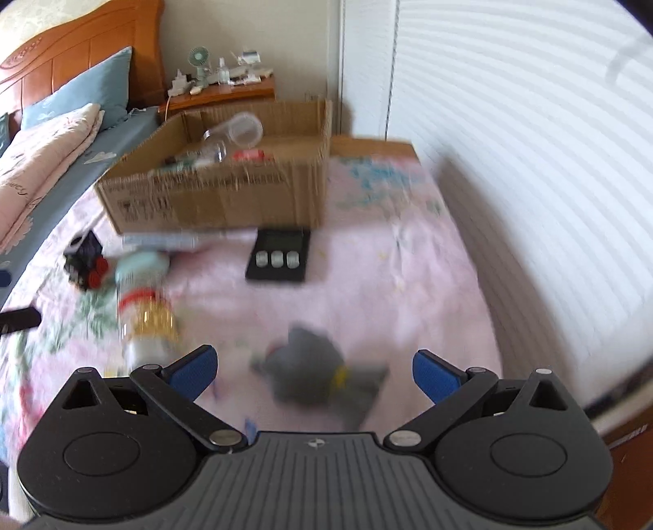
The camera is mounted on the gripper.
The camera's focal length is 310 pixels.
Moving your eyes downward from the top of the picture, which do you hit first: the black timer or the grey toy?
the black timer

If a level laser beam moves downward across the image from its top, which of the grey toy or the black timer does it cross first?
the black timer

